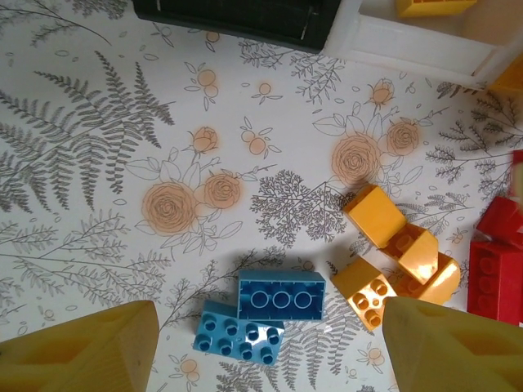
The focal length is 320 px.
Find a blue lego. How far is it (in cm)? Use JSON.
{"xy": [224, 335], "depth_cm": 23.4}
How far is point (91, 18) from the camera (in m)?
0.22
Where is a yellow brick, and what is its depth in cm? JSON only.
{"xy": [371, 211], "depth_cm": 23.8}
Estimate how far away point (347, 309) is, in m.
0.26
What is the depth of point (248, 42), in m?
0.23
